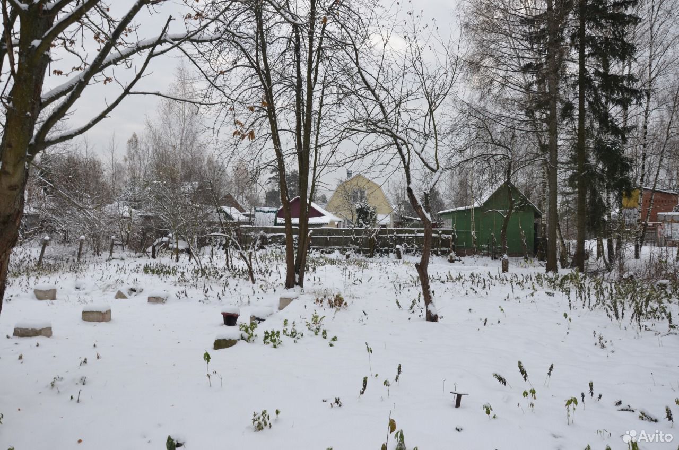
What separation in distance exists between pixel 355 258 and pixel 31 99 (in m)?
12.8

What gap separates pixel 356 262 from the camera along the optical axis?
520 inches

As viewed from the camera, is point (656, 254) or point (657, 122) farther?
point (657, 122)

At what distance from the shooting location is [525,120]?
33.6ft

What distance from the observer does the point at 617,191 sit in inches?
445

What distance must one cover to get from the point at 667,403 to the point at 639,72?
50.0 ft

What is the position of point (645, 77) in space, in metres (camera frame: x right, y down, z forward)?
(12.13, -5.84, 14.12)

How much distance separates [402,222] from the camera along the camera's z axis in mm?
20172

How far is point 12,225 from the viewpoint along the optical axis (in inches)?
101

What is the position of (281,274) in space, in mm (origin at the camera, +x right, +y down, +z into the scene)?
(-1625, 1401, 10055)

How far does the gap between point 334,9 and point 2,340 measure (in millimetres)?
6558

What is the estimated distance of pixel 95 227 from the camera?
525 inches

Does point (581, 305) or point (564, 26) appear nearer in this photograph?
point (581, 305)

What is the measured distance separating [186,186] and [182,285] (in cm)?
715

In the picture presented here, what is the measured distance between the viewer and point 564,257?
42.5ft

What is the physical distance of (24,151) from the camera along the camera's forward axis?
8.36 feet

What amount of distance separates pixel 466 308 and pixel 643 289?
12.6 ft

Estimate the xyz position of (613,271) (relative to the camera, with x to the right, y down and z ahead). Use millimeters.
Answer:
(8453, 1432, 10984)

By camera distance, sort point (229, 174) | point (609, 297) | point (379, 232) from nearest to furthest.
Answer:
1. point (609, 297)
2. point (229, 174)
3. point (379, 232)

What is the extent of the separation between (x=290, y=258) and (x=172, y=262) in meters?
7.55

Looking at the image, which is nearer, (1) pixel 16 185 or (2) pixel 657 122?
(1) pixel 16 185

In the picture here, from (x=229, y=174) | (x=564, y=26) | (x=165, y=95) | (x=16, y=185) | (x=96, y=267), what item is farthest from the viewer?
(x=96, y=267)

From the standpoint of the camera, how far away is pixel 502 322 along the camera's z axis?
18.8 feet
